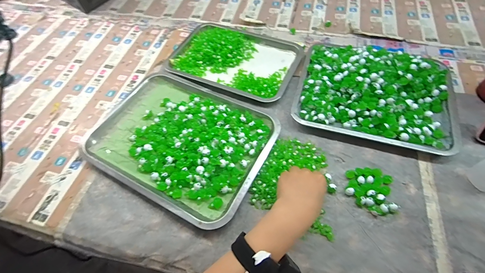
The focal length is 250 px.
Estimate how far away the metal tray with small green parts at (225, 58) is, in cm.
62.4
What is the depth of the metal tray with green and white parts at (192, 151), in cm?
50.6
